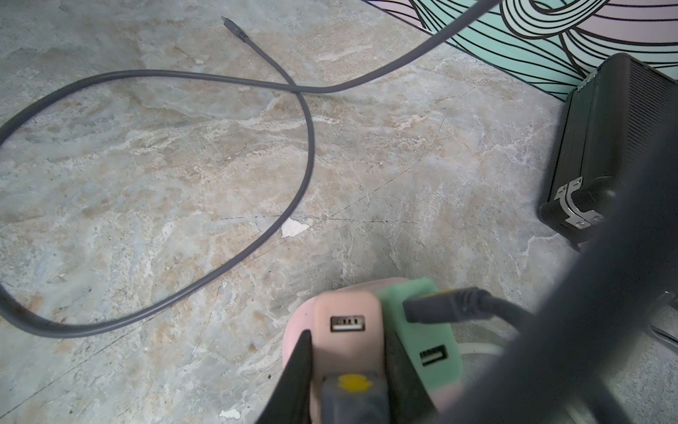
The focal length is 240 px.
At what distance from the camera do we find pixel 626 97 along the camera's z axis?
24.0cm

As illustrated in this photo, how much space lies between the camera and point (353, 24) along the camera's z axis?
12.34 inches

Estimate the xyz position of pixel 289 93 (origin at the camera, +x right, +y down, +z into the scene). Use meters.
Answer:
(-0.058, -0.113, 0.248)

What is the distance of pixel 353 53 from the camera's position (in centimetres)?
29.1

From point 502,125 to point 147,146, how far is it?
369 mm

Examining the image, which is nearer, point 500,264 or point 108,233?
point 108,233

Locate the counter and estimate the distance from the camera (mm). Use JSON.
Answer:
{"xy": [146, 221], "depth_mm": 176}

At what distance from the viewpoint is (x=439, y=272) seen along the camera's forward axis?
19.9 centimetres

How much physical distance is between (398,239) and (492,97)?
235 mm

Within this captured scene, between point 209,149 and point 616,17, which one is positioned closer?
point 209,149

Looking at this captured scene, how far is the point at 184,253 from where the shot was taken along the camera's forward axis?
0.171 m

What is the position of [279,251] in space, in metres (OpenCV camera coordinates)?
(-0.050, 0.030, 0.182)

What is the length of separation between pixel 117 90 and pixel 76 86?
3.0 centimetres

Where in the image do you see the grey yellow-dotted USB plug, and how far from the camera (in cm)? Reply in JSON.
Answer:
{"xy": [352, 400], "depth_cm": 7.0}

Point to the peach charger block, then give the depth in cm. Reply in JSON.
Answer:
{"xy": [347, 308], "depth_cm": 9.1}

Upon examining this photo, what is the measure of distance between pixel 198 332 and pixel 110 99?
20.6cm

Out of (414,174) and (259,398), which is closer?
(259,398)

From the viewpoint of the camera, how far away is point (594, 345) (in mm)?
50

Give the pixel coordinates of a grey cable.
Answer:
(311, 146)

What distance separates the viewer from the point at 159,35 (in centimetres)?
24.7

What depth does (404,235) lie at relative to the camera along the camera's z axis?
0.208 metres
